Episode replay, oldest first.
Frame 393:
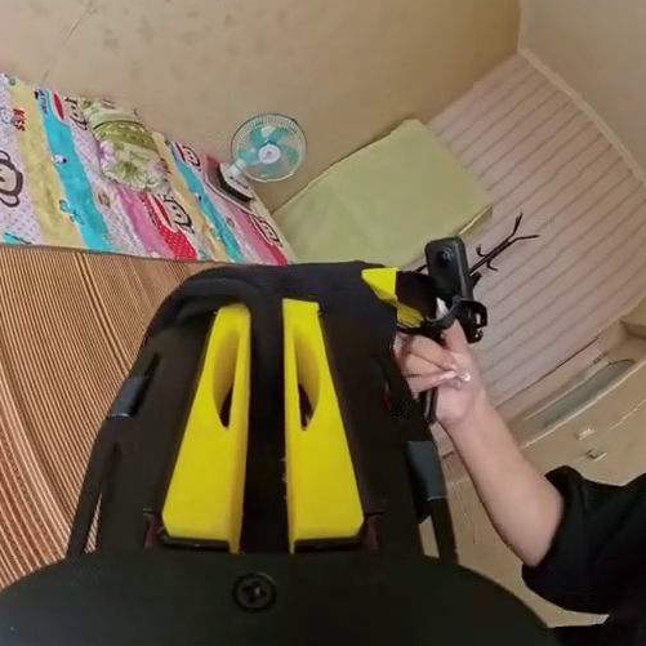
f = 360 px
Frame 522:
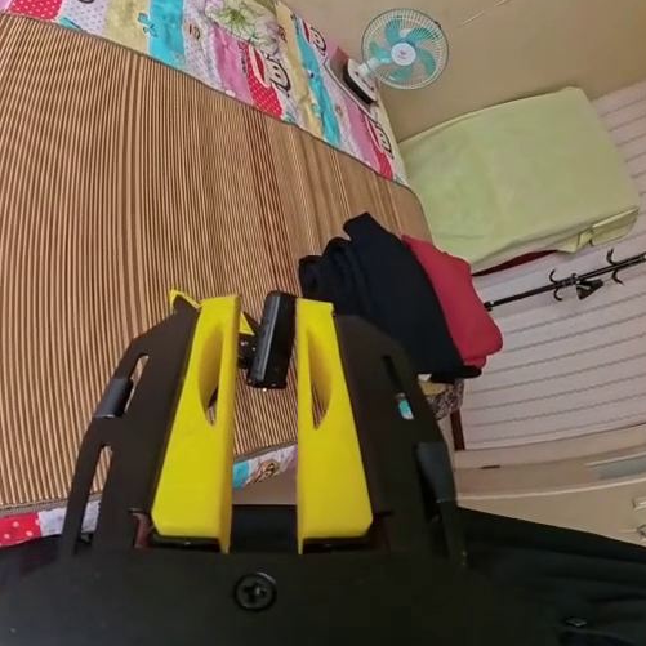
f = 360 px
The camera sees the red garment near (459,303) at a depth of 0.95 m.
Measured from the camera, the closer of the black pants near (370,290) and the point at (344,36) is the black pants near (370,290).
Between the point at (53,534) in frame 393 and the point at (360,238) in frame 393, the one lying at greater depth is the point at (360,238) in frame 393.
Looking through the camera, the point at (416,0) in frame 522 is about 1.25 m away.
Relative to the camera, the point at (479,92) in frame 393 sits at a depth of 2.72 m.
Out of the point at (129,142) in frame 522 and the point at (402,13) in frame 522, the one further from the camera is the point at (402,13) in frame 522.
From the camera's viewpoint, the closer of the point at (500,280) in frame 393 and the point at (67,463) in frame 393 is the point at (67,463) in frame 393.
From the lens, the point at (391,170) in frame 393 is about 2.56 m away.
